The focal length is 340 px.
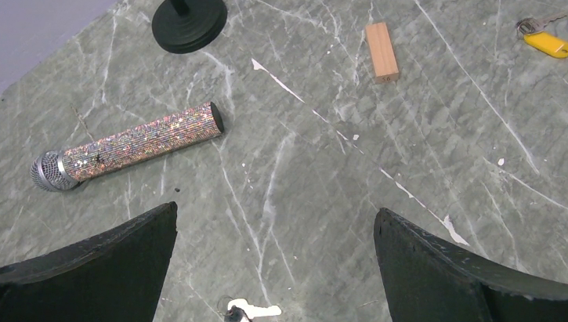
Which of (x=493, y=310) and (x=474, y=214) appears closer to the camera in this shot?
(x=493, y=310)

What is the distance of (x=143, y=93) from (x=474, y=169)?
16.22 inches

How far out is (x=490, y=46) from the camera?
375 mm

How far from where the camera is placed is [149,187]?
40.2 centimetres

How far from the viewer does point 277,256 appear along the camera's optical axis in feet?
1.105

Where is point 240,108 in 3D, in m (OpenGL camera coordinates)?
(-0.054, 0.064, -0.417)

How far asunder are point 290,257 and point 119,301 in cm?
24.7

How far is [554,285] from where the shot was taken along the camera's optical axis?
0.230ft

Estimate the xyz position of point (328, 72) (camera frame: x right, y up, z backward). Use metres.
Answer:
(0.054, 0.106, -0.409)

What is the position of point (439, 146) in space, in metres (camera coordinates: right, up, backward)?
(0.159, 0.014, -0.344)

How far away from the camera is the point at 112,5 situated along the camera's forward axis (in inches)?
21.66

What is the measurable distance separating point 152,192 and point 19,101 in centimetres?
29.7

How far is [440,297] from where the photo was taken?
83 mm

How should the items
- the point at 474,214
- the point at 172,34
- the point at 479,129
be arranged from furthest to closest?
the point at 172,34 → the point at 479,129 → the point at 474,214

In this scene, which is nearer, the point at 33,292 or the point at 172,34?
the point at 33,292

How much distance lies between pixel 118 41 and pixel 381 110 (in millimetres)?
401

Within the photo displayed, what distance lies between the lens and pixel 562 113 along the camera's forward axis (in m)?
0.329

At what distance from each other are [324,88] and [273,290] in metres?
0.232

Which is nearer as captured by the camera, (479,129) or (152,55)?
(479,129)

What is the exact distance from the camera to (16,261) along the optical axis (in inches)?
15.85

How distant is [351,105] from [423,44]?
11.3cm

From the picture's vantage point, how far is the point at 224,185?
0.381m

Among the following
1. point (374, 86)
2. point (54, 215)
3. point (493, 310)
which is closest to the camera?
point (493, 310)
